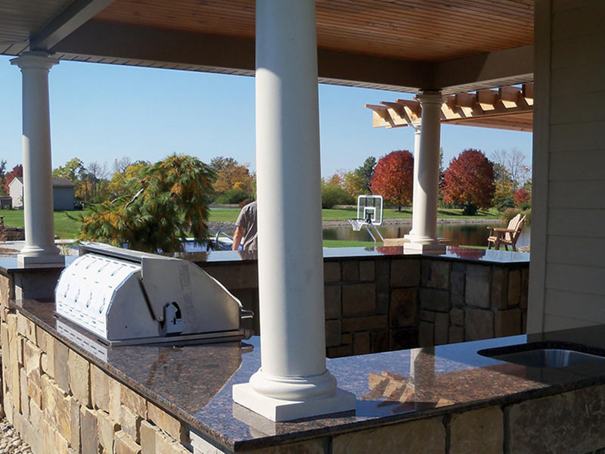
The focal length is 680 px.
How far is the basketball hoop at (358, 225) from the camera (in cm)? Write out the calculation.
Opposite edges: (349, 223), (367, 224)
True size ≈ 36.4 cm
Size in pixels = √((367 - 349)² + (224 - 223)²) = 18 px
Distance = focal length · true size / size in pixels = 680 · 36.4 / 18 = 1375.1 cm
